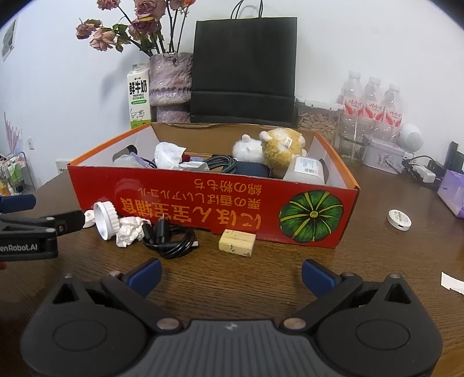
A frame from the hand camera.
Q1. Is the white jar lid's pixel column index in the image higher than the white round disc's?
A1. No

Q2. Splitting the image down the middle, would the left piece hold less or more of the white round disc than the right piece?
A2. Less

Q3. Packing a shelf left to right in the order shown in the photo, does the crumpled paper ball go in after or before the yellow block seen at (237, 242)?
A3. Before

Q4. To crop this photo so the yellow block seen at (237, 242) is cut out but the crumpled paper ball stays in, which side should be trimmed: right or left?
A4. Right

